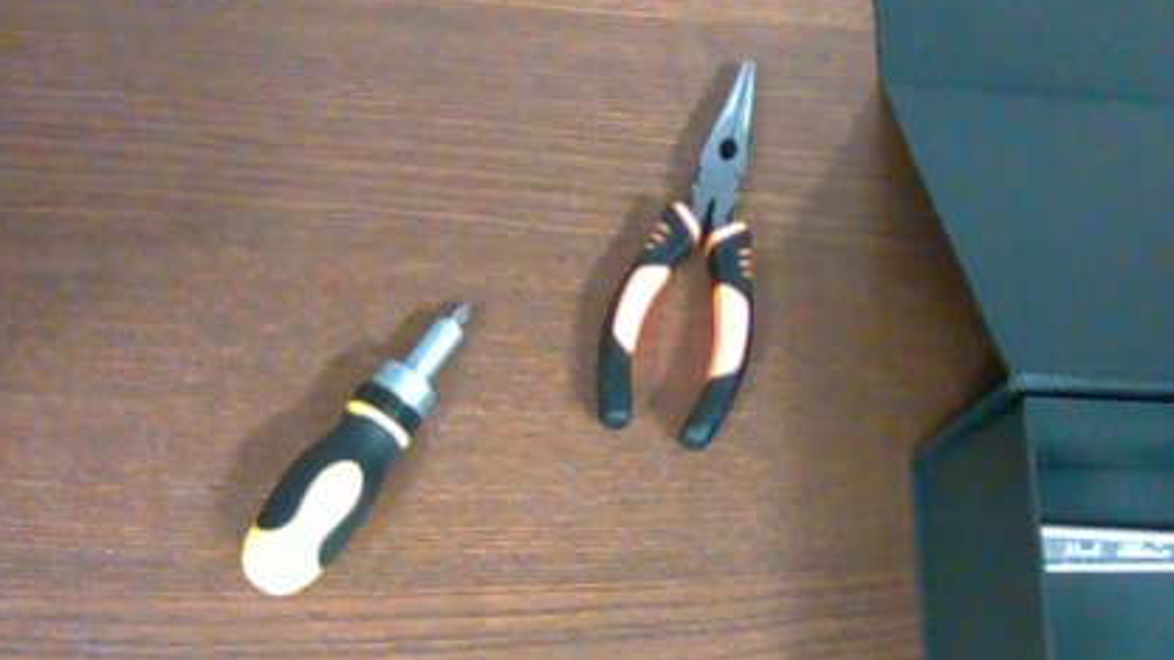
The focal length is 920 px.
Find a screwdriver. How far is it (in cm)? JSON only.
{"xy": [317, 506], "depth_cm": 29.1}
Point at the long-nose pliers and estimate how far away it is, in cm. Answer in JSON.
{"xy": [701, 221], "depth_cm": 35.1}
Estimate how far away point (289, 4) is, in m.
0.369
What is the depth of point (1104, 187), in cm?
35.1
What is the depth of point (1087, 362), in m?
0.281
